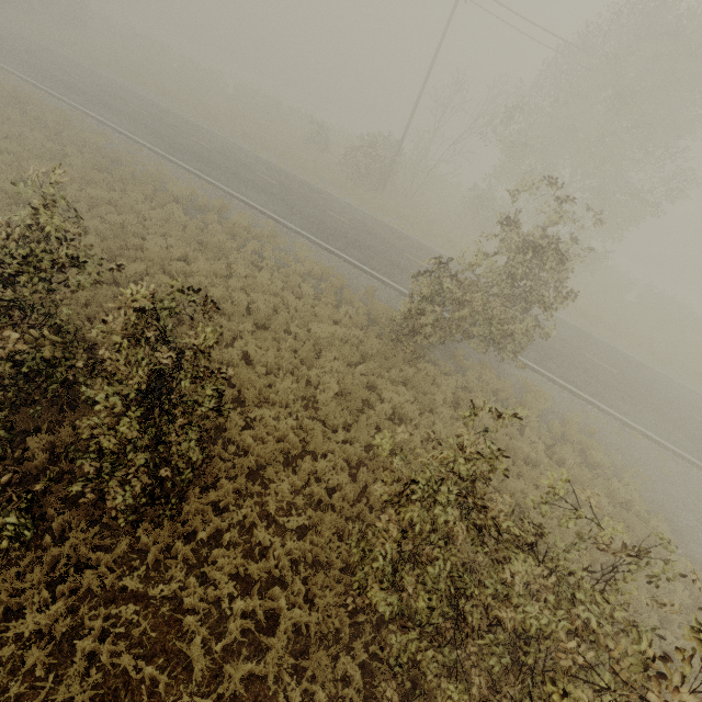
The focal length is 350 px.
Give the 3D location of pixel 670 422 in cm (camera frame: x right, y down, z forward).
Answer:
(1303, 293, 1430)

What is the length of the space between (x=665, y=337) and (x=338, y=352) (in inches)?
993

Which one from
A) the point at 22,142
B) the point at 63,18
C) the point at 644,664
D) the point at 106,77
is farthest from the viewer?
the point at 63,18

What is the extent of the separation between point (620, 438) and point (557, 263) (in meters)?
7.94

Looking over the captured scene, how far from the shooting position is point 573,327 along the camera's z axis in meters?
18.9

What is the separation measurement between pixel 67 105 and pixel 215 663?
26324 millimetres

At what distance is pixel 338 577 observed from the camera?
5.96m

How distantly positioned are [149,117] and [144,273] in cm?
1709

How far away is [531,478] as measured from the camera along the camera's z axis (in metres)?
9.60

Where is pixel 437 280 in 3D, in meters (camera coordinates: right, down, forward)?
(2.60, -2.13, 10.59)

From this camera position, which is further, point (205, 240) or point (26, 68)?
point (26, 68)

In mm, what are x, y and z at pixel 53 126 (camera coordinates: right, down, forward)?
(-13436, -10120, 15836)

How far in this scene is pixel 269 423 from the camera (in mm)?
7973

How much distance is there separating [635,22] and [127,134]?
25.9 meters

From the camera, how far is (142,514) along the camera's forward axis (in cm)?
599

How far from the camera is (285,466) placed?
772cm

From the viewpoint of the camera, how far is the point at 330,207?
20094 mm

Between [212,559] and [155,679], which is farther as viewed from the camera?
[212,559]

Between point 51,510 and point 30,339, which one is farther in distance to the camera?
point 51,510

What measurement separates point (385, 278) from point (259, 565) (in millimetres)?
12440

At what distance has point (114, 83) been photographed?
2473 cm

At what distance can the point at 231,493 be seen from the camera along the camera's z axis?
22.6 ft

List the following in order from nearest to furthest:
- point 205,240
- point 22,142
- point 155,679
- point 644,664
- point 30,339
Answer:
point 644,664, point 30,339, point 155,679, point 205,240, point 22,142
